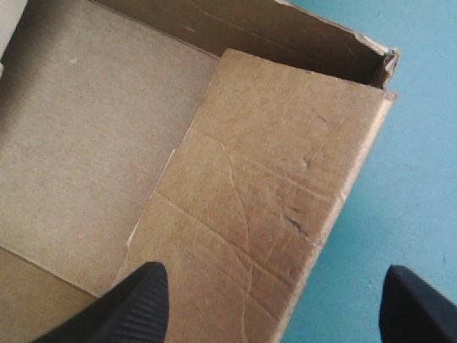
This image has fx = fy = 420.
How far ahead of the fingertips, along the approach axis, is the box at (273, 91) in centimetres? Just the number.

9.5

The box at (273, 91): how far above or below the gripper axis, as the wrist camera sees it in centimetres? Just the number. Use signs: + is up.

4.5

